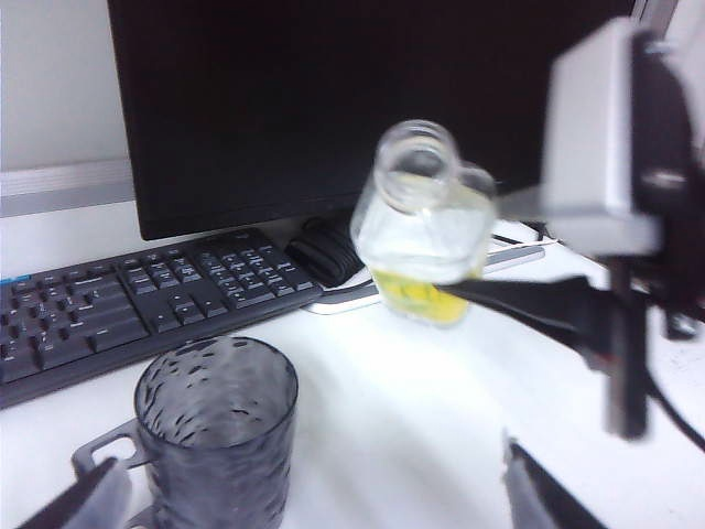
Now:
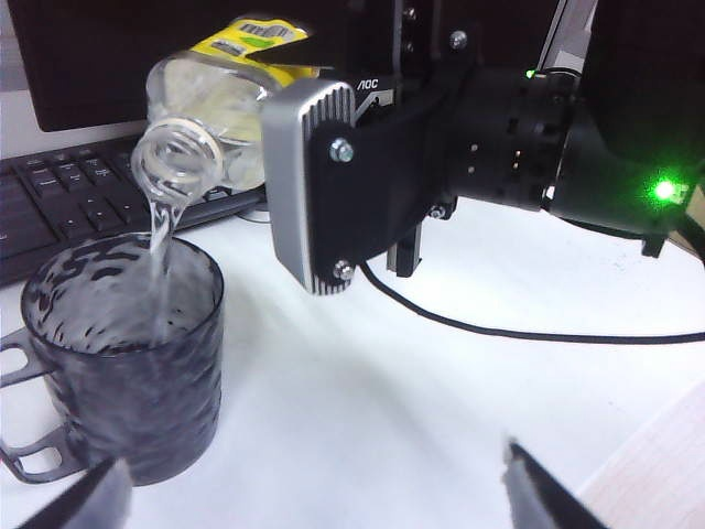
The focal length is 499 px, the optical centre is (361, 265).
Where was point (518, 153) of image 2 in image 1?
moved
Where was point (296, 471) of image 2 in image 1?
out of view
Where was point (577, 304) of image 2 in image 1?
hidden
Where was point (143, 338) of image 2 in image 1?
[224, 427]
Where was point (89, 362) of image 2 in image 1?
[185, 453]
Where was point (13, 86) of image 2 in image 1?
[119, 198]
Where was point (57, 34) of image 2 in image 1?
[164, 162]
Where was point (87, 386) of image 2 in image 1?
[181, 474]
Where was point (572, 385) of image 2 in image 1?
[632, 488]
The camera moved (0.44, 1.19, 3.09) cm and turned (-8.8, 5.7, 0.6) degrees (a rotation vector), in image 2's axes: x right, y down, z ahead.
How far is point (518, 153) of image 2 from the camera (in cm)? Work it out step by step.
Same point in image 1: it moved, so can't triangulate
Depth ~ 19.5 cm
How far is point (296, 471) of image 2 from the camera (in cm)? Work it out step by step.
Same point in image 1: out of view, so can't triangulate
Depth ~ 25.8 cm
